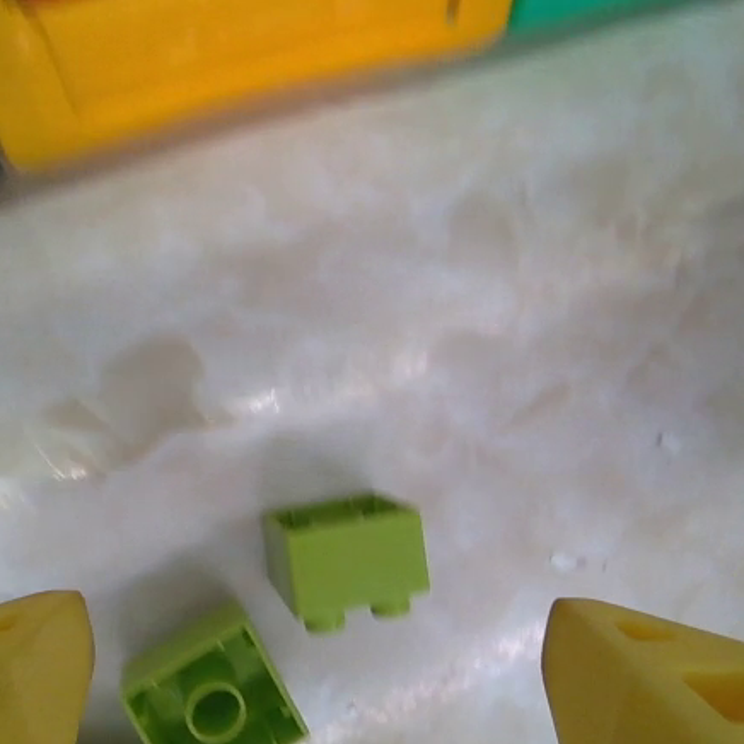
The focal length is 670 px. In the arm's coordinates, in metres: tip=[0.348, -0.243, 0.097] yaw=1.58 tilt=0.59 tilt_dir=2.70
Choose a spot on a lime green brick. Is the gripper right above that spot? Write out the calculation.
Lime green brick: at (348, 553)
Where the gripper would land: (228, 539)
Gap right in the picture ~ 0.021 m
Gap up in the picture ~ 0.001 m
Picture right, in the arm's axes = (cos(yaw), sin(yaw)) = (cos(1.58), sin(1.58)) = (-0.009, 1.000)
Picture up, in the arm's axes = (-sin(yaw), cos(yaw)) = (-1.000, -0.009)
Move = gap right * picture right + gap up * picture up = 0.021 * (-0.009, 1.000) + 0.001 * (-1.000, -0.009) = (-0.001, 0.021) m
Target = tip + move = (0.348, -0.243) + (-0.001, 0.021) = (0.347, -0.222) m
Length of the move = sqrt((-0.001)**2 + 0.021**2) = 0.021 m
Lined up (within 0.02 m)? 0.021 >= 0.02, so no
